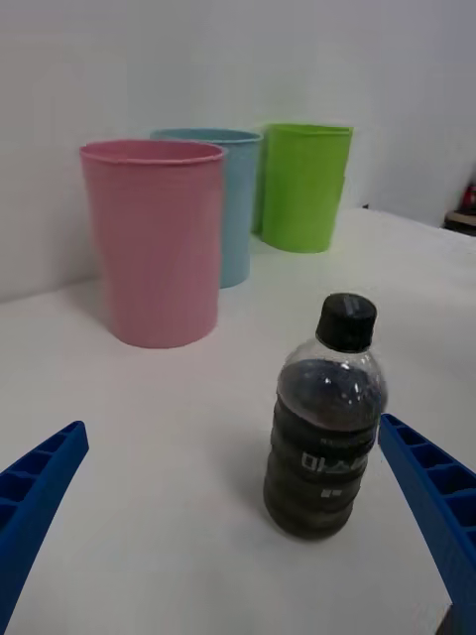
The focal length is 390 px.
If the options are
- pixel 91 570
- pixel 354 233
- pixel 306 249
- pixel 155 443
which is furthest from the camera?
pixel 354 233

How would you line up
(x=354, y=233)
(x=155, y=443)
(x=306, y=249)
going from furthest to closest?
(x=354, y=233) > (x=306, y=249) > (x=155, y=443)

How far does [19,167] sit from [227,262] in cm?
31.2

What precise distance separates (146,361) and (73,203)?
0.278 metres

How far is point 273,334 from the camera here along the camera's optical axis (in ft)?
1.727

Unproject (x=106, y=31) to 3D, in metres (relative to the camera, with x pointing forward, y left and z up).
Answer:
(0.506, 0.170, 0.378)

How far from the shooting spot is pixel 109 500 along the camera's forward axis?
12.19 inches

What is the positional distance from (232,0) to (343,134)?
271mm

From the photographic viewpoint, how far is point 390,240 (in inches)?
34.46

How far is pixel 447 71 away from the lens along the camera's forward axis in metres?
1.086

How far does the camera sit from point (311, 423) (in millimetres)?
231

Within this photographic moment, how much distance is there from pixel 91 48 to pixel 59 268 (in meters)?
0.304

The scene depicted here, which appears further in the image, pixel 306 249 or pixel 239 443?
pixel 306 249

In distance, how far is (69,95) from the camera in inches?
20.05

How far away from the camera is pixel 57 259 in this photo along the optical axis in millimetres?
594

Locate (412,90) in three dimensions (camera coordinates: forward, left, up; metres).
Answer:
(1.011, -0.460, 0.599)

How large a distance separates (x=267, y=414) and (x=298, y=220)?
469 mm

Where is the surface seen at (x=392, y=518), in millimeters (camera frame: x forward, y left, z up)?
(301, -121, -155)

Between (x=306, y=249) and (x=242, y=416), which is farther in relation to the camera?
(x=306, y=249)

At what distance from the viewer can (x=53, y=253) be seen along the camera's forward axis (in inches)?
23.04

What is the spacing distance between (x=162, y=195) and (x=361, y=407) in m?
0.283

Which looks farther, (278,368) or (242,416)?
(278,368)

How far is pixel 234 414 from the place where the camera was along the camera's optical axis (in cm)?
39.6
